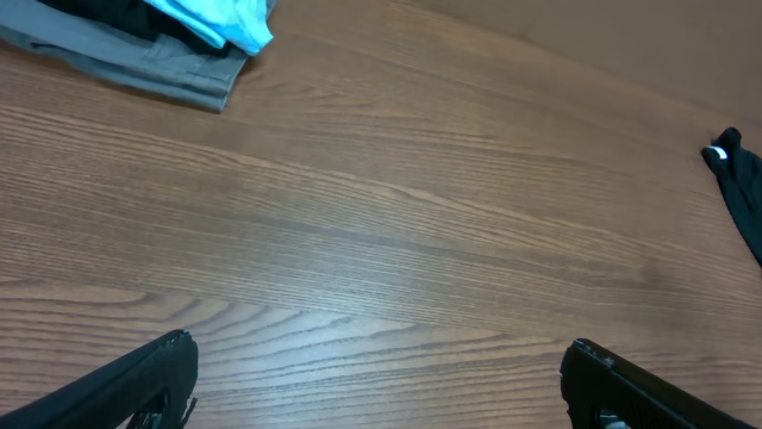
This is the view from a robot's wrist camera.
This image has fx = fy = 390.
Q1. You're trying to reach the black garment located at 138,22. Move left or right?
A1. left

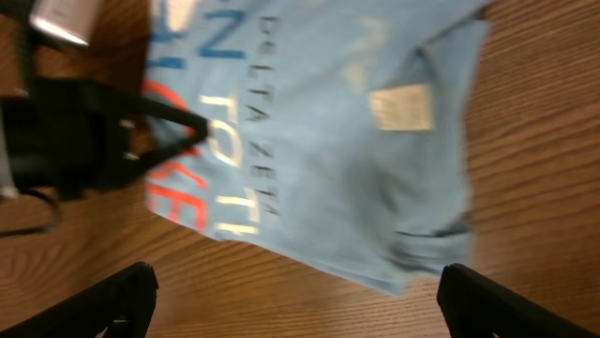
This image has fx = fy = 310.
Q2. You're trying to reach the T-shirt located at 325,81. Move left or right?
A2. right

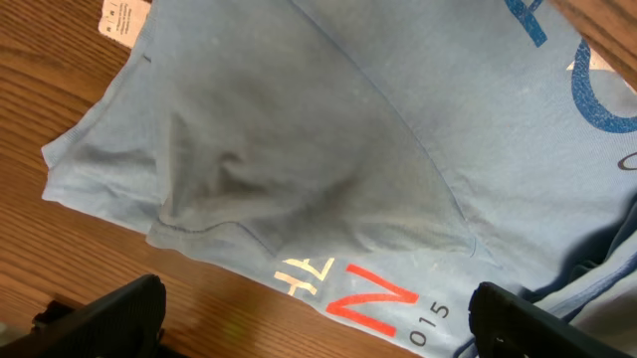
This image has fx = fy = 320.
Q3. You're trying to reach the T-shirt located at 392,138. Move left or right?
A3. right

